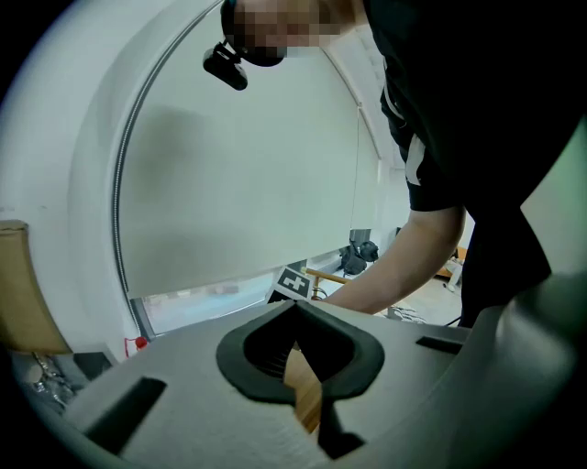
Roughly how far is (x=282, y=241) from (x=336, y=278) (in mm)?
310

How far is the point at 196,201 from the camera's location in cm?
36.8

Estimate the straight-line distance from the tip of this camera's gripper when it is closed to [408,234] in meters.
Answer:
0.221

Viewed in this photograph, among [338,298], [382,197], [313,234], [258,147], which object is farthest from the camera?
[382,197]

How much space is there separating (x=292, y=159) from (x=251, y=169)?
0.251 m

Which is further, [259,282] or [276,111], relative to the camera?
[259,282]

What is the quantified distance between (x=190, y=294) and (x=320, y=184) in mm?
1150

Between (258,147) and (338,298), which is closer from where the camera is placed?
(338,298)

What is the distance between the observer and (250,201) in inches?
20.37

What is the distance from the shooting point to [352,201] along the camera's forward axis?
1.450m

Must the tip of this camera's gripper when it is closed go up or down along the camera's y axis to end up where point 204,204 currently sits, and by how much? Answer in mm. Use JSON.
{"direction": "up", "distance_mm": 141}

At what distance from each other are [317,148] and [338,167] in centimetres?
35.2

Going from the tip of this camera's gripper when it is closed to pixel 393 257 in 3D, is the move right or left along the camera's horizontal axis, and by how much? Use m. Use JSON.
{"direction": "right", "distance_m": 0.161}

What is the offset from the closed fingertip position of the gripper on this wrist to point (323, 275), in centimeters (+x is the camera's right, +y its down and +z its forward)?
(12.3, 13.6, 47.6)

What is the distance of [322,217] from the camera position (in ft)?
3.164

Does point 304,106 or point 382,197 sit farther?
point 382,197

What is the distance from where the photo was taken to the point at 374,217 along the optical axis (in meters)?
2.884

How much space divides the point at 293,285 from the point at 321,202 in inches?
31.33

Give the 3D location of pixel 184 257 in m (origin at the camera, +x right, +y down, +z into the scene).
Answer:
(-0.336, 0.079, 0.360)

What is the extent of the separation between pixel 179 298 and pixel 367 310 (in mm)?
1035

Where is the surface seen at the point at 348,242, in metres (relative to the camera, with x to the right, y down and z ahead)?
(0.623, 0.114, 1.517)

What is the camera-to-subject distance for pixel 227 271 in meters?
0.477

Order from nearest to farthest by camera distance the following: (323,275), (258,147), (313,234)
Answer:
1. (258,147)
2. (323,275)
3. (313,234)

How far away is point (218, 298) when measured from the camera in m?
0.832

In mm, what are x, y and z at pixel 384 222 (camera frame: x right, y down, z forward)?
(2292, -258, 3110)

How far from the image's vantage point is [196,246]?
386 mm

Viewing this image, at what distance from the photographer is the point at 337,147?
1.026m
